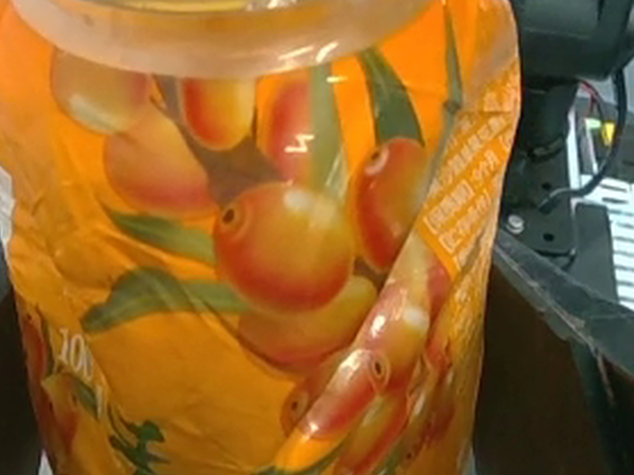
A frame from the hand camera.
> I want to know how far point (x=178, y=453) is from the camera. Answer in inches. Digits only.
3.8
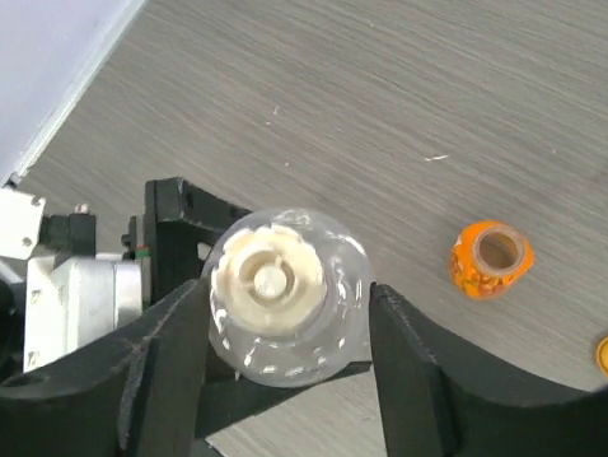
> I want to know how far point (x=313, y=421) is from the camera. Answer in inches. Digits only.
19.2
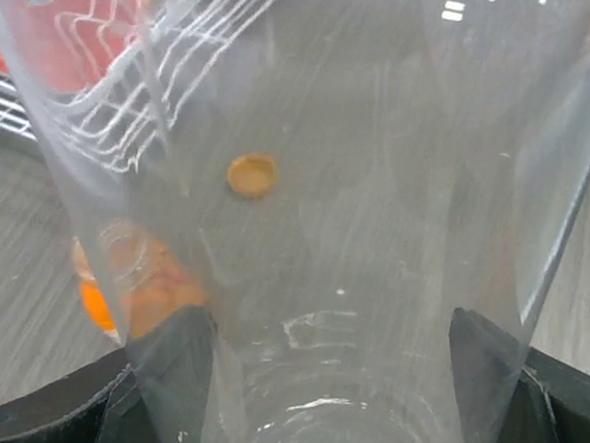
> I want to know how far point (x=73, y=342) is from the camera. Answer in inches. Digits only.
15.8
